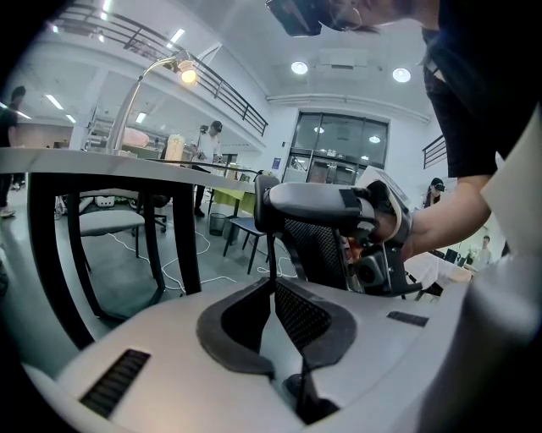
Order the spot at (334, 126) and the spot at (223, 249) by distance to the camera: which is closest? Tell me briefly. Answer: The spot at (223, 249) is nearer the lens.
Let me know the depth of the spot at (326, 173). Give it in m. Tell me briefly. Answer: The spot at (326, 173) sits about 4.02 m away.
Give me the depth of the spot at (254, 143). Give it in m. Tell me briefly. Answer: Roughly 4.09 m.
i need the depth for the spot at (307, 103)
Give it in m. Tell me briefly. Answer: It's 3.69 m away.
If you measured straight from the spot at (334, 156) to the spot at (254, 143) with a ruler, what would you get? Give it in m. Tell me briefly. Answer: Estimated: 2.78 m.
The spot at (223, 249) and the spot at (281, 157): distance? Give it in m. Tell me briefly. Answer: I get 4.03 m.
